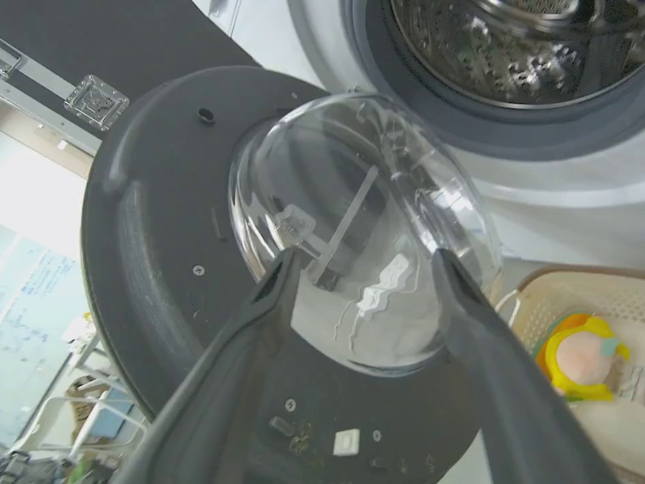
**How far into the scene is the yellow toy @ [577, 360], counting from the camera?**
404 millimeters

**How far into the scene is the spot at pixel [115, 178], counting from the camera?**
219 millimeters

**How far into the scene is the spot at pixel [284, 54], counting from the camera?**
481 millimeters

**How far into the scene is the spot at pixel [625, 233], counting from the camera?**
406 millimeters

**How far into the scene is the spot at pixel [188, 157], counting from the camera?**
248 millimeters

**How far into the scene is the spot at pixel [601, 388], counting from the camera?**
401 millimeters

